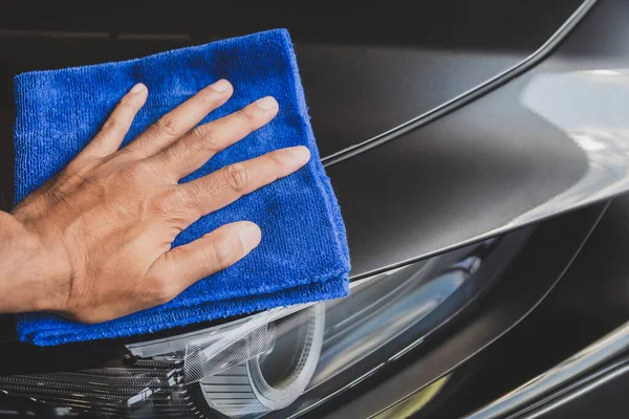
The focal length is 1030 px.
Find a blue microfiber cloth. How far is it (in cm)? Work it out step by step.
Location: (276, 205)
Opposite edges: (24, 73), (345, 274)
Apparent size = √((345 − 24)² + (274 − 73)²) = 379 px
Real size ≈ 25.0 cm
Distance from the camera = focal length × real size / apparent size = 1030 × 25.0 / 379 = 67.9 cm
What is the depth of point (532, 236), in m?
0.76
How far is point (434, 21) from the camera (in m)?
0.75
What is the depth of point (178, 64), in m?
0.70
